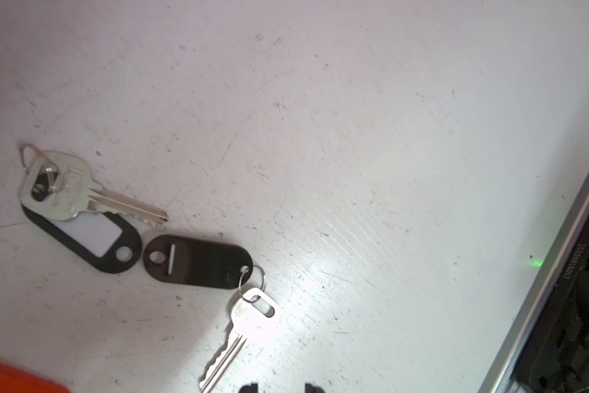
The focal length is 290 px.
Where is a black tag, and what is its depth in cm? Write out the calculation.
Location: (179, 260)
Edges: (144, 254), (251, 271)
Span in pixels = sqrt((251 - 144)**2 + (271 - 254)**2) = 108 px
Real span ~ 5.0 cm
Distance from the camera = focal length * real span / span in pixels = 290 * 5.0 / 108 = 13.4 cm
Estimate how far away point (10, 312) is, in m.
0.116
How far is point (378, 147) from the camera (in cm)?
17.3
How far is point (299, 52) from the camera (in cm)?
15.4
